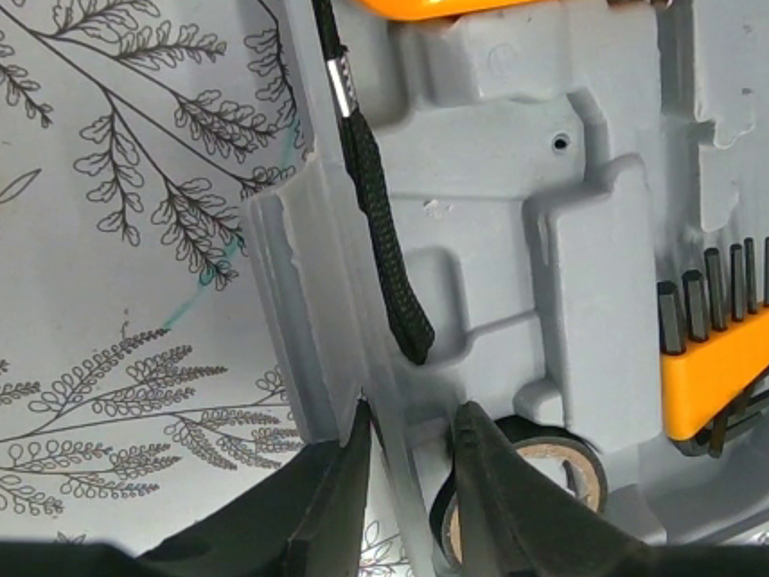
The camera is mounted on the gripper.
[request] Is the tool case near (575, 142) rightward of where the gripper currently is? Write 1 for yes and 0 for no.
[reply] 1
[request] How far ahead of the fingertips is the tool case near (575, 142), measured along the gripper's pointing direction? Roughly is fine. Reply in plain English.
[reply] The axial distance from the jaws to the tool case near (575, 142) is 31 millimeters.
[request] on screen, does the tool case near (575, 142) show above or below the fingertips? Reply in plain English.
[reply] In the image, the tool case near (575, 142) is above the fingertips.
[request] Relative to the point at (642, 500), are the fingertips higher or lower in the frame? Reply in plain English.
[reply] In the frame, the fingertips appear higher than the point at (642, 500).
